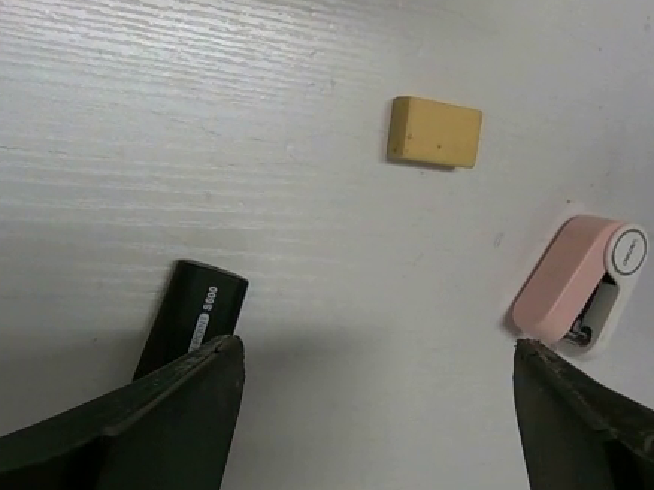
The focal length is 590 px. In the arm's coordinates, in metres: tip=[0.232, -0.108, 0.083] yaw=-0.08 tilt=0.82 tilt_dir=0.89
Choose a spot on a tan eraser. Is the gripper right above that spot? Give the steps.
Tan eraser: at (435, 130)
Going straight down, the gripper lands at: (278, 291)
Error right in the picture ~ 0.057 m
Error up in the picture ~ 0.056 m
Picture right, in the arm's axes = (cos(yaw), sin(yaw)) = (cos(-0.08), sin(-0.08)) = (0.997, -0.080)
Picture up, in the arm's axes = (-sin(yaw), cos(yaw)) = (0.080, 0.997)
Move = error right * picture right + error up * picture up = 0.057 * (0.997, -0.080) + 0.056 * (0.080, 0.997) = (0.061, 0.051) m
New position = tip + move = (0.232, -0.108) + (0.061, 0.051) = (0.293, -0.057) m
Length of the move = sqrt(0.061**2 + 0.051**2) = 0.080 m
Lined up (within 0.02 m)? 0.080 >= 0.02, so no
